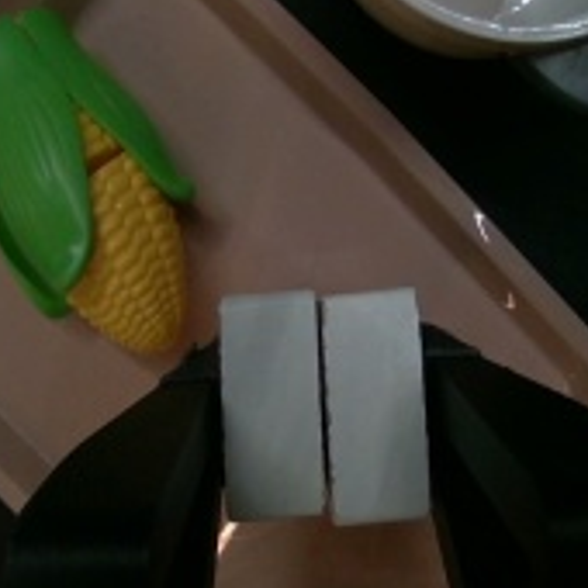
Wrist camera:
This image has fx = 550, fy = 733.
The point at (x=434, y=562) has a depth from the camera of 0.177 metres.
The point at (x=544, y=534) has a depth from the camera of 0.074 metres.
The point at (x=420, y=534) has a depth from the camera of 0.177 metres.
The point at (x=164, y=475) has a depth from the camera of 0.082 metres.
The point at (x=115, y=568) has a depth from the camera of 0.071 metres.
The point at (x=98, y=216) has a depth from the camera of 0.140 metres.
